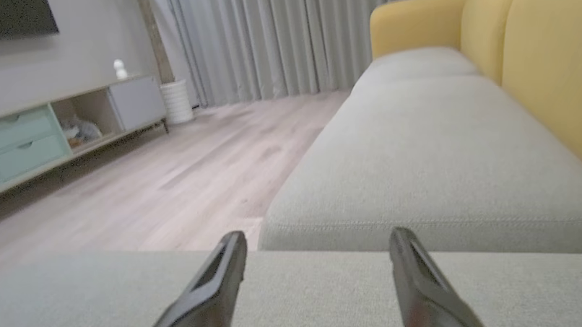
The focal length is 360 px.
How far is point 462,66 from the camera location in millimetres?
1569

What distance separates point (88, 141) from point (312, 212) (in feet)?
7.894

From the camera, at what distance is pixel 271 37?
3673 mm

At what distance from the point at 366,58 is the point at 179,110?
1789mm

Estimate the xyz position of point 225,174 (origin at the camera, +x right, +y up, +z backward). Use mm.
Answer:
(-337, -60, -1878)

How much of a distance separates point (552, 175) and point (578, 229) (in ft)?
0.357

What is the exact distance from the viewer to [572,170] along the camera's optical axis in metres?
0.524

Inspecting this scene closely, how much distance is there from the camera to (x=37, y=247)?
1486 millimetres

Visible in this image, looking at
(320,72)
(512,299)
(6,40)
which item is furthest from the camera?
(320,72)

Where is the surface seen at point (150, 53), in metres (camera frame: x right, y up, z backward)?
(-1.264, 0.985, -3.452)

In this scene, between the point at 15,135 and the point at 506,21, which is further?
the point at 15,135

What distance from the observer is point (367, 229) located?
519 millimetres

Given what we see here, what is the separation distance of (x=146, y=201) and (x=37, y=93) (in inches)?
52.92

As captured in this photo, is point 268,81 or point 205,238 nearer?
point 205,238

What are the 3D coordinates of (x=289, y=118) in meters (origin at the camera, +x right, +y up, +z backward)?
(-0.006, 0.338, -2.829)

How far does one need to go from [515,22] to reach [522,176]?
2.892 ft

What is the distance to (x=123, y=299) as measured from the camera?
1.260 ft

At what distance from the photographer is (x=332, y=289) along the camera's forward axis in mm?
330

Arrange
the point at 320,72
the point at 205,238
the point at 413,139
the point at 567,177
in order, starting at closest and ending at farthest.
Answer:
the point at 567,177, the point at 413,139, the point at 205,238, the point at 320,72

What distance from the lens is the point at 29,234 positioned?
1.624 m

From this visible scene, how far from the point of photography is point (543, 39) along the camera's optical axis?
87.3cm

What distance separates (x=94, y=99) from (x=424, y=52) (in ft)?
7.220

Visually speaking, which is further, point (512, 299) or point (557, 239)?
point (557, 239)
